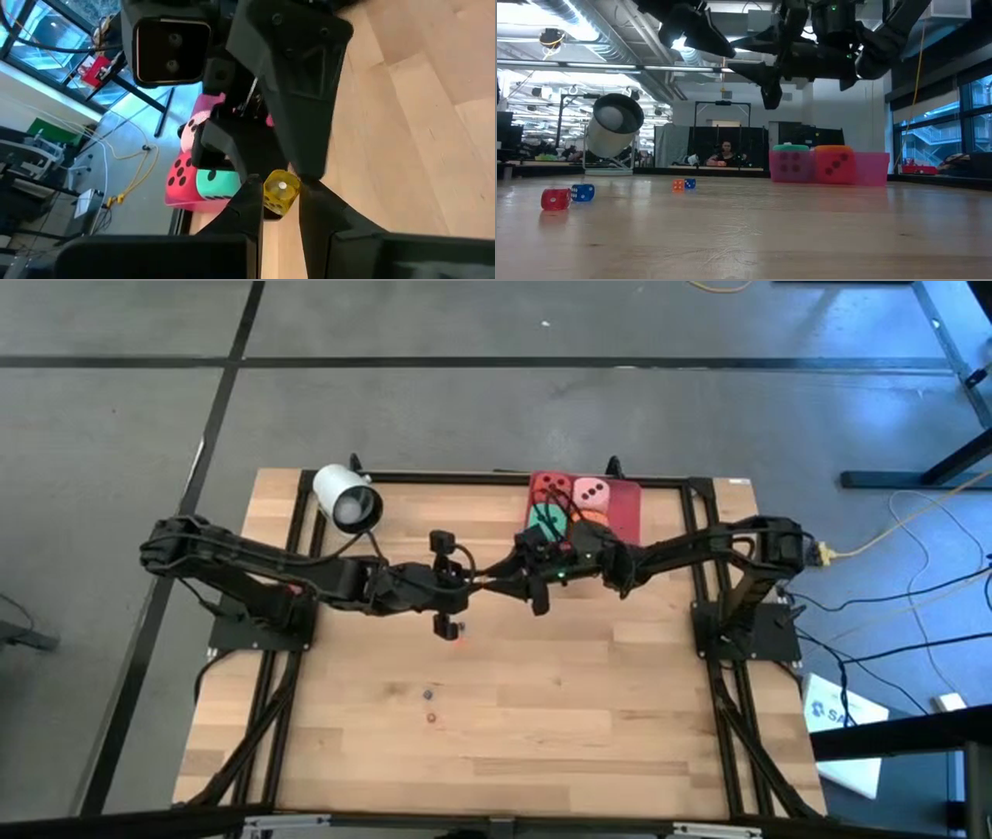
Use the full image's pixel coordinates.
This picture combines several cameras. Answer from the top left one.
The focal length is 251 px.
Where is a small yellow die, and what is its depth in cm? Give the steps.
Location: (280, 192)
Opposite edges: (268, 208), (290, 172)
Size in pixels = √((290 − 268)² + (208 − 172)²) = 42 px
True size ≈ 1.9 cm
Depth = focal length × true size / size in pixels = 251 × 1.9 / 42 = 11.4 cm
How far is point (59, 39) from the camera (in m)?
3.175
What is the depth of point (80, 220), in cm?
281.5
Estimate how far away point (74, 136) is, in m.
4.140
